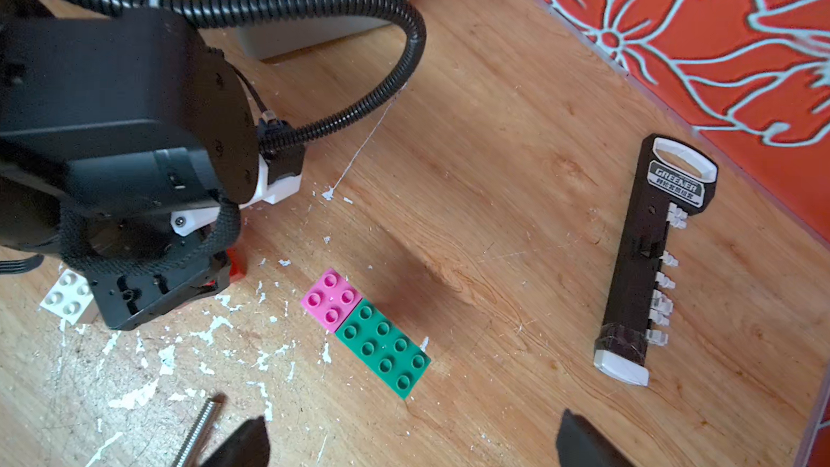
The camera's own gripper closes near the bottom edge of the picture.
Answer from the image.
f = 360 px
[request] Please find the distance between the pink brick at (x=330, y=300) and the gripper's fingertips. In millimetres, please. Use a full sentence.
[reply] The separation between the fingertips and the pink brick at (x=330, y=300) measures 168 mm.
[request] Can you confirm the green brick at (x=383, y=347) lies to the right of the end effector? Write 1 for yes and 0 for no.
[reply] 0
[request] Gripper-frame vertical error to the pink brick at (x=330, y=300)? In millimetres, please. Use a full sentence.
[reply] The up/down offset of the pink brick at (x=330, y=300) from the tool axis, in the gripper's frame, is 65 mm down.
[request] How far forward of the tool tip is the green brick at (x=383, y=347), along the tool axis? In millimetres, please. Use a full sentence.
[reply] Along the tool axis, the green brick at (x=383, y=347) sits beyond the tool tip by 128 mm.
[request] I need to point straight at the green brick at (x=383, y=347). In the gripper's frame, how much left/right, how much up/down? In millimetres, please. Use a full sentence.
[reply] To line the gripper up with the green brick at (x=383, y=347) in its own frame, it should move 23 mm to the left and 91 mm down.
